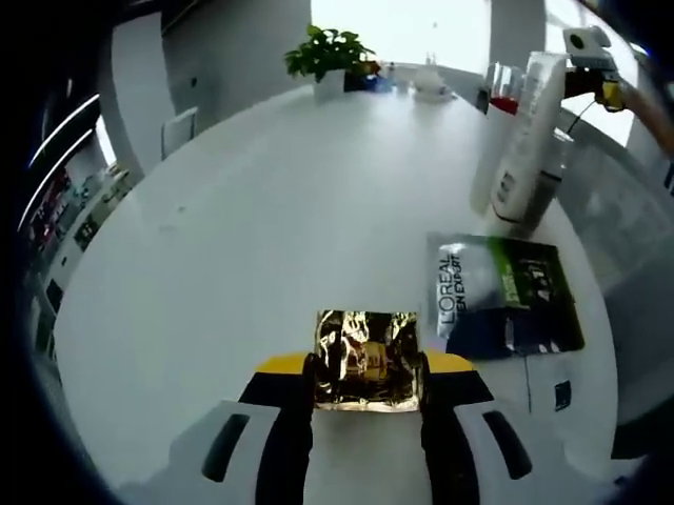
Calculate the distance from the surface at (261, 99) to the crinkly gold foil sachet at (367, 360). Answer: 276.4 cm
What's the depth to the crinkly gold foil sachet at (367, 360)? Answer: 11.6 cm
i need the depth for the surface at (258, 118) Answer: 63.3 cm
